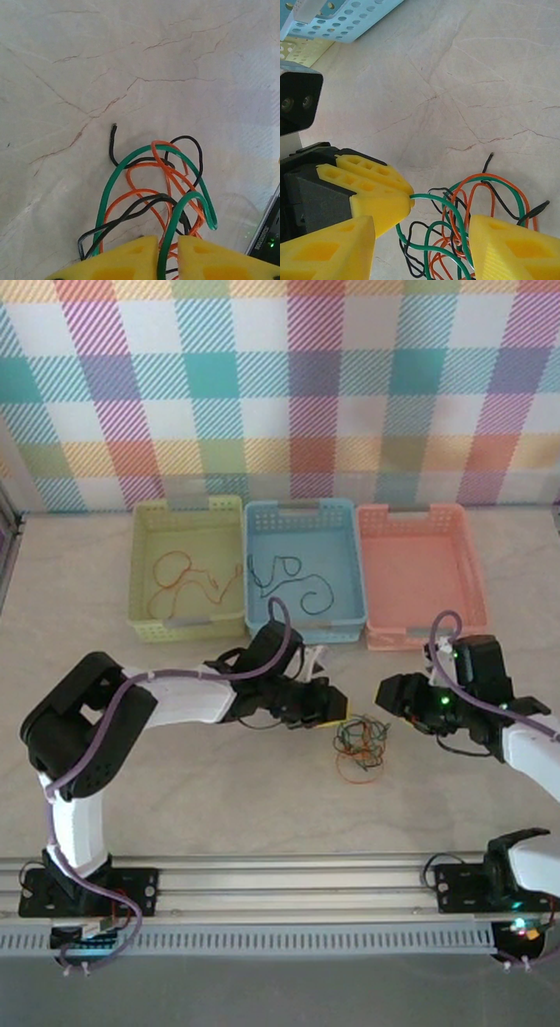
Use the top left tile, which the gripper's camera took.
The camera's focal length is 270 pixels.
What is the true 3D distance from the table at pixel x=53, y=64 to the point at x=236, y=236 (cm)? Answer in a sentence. The distance of the table at pixel x=53, y=64 from the point at x=236, y=236 is about 26.3 centimetres.
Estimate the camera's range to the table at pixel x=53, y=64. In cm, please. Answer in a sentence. The distance between the lens and the table at pixel x=53, y=64 is 10.7 centimetres.
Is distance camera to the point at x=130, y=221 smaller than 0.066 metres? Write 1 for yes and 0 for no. 0
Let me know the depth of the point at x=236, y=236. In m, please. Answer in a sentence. Relative to the camera, the point at x=236, y=236 sits at a depth of 0.284 metres.
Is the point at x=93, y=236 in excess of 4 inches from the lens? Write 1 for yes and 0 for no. 1
